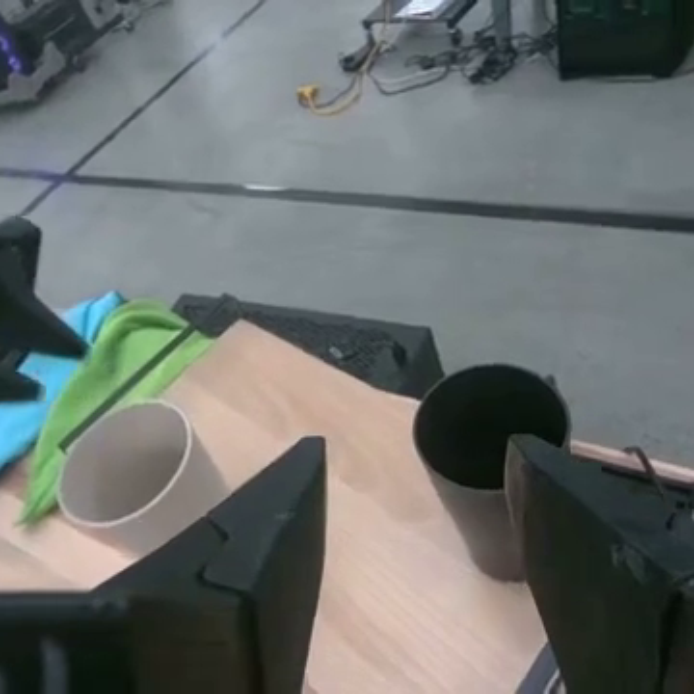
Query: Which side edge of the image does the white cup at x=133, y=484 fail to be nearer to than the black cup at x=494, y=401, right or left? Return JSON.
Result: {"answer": "right"}
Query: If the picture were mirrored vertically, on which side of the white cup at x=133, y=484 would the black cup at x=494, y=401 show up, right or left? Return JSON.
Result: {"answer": "right"}
